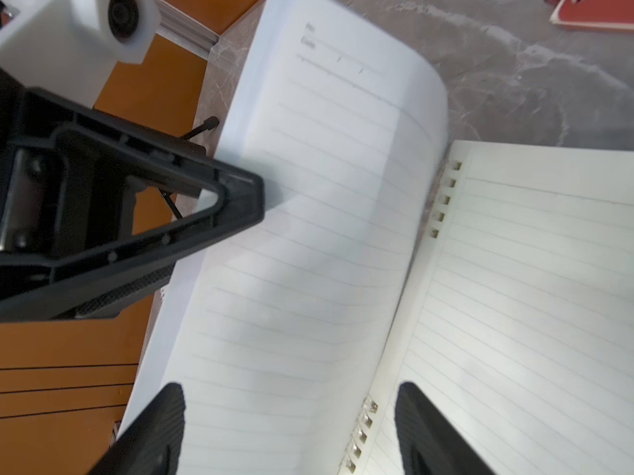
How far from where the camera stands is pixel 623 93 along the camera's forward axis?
0.506ft

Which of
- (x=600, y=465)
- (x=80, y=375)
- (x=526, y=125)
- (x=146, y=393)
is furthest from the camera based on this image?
(x=80, y=375)

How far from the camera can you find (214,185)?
103mm

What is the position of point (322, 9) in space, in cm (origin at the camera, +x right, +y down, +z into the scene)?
(0.1, -7.1, 10.4)

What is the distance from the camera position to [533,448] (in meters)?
0.158

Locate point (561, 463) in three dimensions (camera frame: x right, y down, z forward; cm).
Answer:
(10.1, 8.7, 15.1)

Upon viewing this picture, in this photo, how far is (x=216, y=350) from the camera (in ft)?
0.402

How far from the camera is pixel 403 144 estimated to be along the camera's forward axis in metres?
0.136

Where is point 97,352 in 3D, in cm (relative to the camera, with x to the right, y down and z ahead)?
(-40.9, 19.9, 58.6)

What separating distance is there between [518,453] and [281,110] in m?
0.175

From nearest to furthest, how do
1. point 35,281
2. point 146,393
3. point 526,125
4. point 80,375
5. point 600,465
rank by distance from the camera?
point 35,281
point 146,393
point 600,465
point 526,125
point 80,375

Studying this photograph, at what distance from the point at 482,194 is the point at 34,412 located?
0.733 metres

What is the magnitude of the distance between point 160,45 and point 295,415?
67.7 cm

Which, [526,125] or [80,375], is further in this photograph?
[80,375]

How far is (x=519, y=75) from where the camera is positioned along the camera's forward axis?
0.186 meters

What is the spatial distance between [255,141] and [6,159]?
7.4cm

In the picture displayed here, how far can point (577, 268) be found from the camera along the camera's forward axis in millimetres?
156

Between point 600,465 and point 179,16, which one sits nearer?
point 600,465

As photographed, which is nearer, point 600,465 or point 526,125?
point 600,465

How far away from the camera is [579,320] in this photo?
15.4 cm

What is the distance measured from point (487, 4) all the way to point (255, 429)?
260 mm

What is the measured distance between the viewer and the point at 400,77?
0.123 metres

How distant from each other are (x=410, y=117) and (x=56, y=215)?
131mm
